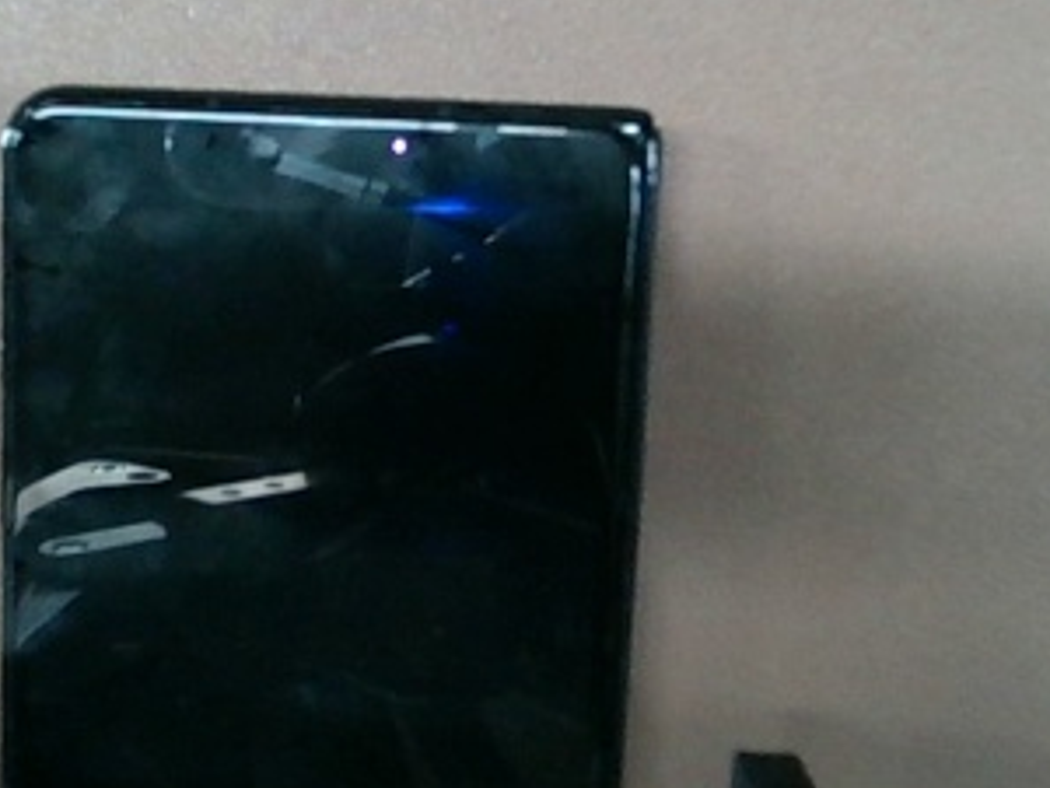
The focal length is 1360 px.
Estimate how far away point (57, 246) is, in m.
0.15
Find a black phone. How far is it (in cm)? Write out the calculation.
Position in the image: (327, 337)
Endpoints: (5, 607), (628, 607)
Span in the image = 628 - 5 = 623 px
Actual span ≈ 7.2 cm
Depth = focal length · actual span / span in the image = 1360 · 7.2 / 623 = 15.7 cm
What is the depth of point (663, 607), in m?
0.16
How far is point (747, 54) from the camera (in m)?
0.15
